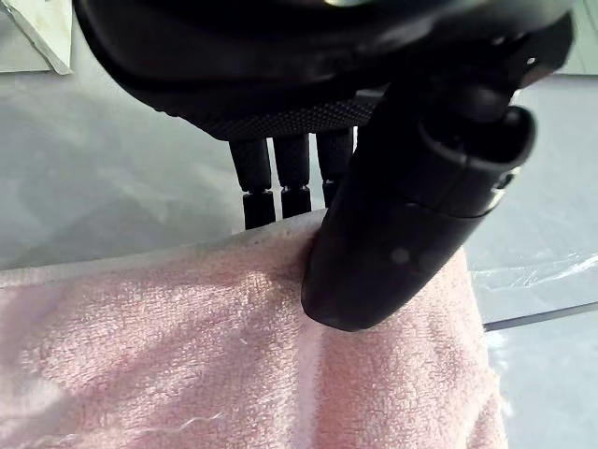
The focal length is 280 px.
Question: I'd like the distance from the camera to the spot at 300,152.
Answer: 12.2 cm

Question: Depth of the spot at 180,223 from the viewer?
Answer: 19.7 cm

Question: quick q: the spot at 443,250 farther from cam than the spot at 39,226? (Y/N)
Answer: N

Question: Which one is more in the foreground, the spot at 584,164 or the spot at 74,36?
Answer: the spot at 74,36

